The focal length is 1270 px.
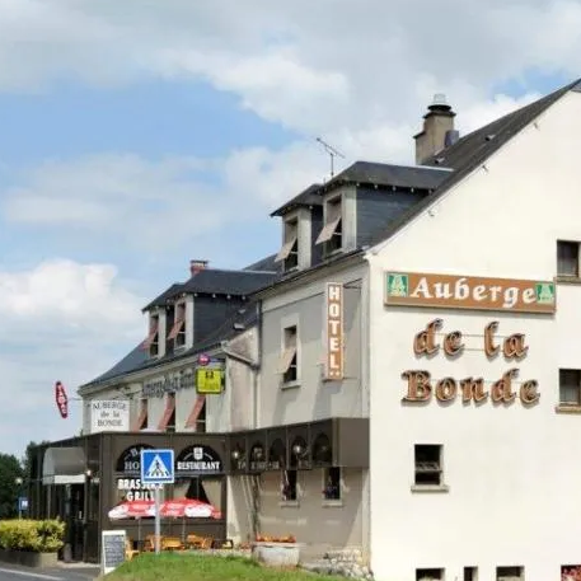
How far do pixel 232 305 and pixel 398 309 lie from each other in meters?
14.0

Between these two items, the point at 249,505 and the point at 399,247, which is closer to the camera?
the point at 399,247

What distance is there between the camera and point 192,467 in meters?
35.6

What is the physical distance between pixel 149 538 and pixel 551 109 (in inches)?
594

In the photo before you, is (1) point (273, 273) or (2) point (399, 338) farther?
(1) point (273, 273)

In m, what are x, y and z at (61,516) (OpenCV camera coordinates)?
(-7.10, 7.02, 39.52)

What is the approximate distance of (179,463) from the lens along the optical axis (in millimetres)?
35182

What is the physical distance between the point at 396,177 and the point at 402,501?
812 centimetres

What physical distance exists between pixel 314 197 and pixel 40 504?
15.1m

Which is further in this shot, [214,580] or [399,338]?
[399,338]

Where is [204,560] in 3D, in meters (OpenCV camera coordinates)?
(-1.54, 4.81, 22.73)

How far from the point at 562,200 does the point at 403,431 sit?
7.25 m

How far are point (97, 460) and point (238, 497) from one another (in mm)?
4124

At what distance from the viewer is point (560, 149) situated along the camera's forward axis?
104 ft

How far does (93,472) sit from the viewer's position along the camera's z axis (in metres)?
35.6

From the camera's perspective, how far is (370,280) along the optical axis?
2948 centimetres

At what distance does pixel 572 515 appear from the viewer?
1205 inches

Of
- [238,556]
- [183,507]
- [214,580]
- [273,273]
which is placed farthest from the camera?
[273,273]

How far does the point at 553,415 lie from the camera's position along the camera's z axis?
101ft

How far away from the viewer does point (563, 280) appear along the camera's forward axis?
103 feet

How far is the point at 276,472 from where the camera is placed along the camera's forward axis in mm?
33930

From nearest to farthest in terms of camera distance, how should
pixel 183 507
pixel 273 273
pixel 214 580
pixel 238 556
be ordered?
pixel 214 580, pixel 238 556, pixel 183 507, pixel 273 273

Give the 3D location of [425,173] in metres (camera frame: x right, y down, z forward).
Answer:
(3.43, -2.98, 32.44)
